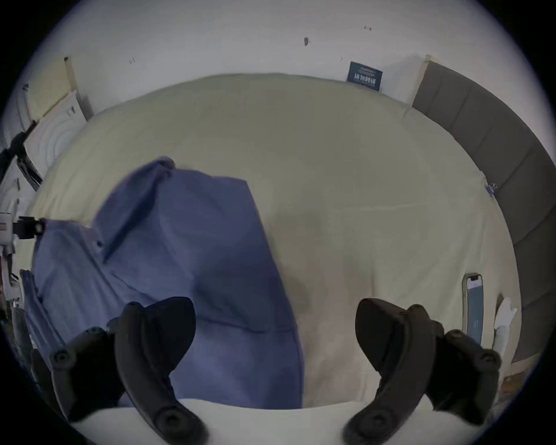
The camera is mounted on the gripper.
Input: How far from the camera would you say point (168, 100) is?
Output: 37.5 centimeters
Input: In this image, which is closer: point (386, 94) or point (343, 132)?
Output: Point (343, 132)
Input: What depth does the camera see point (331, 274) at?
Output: 13.1 centimeters
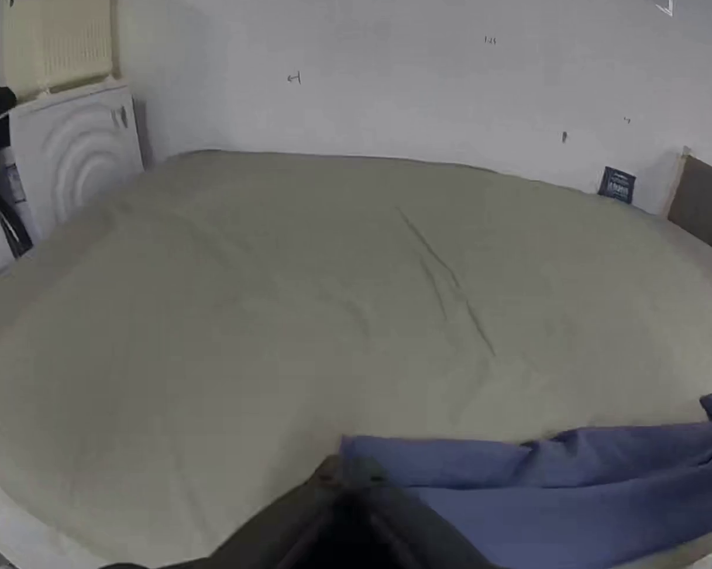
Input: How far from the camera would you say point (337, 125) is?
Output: 108.3 centimeters
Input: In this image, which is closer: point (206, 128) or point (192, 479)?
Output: Point (192, 479)
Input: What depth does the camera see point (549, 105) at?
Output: 95.6 centimeters
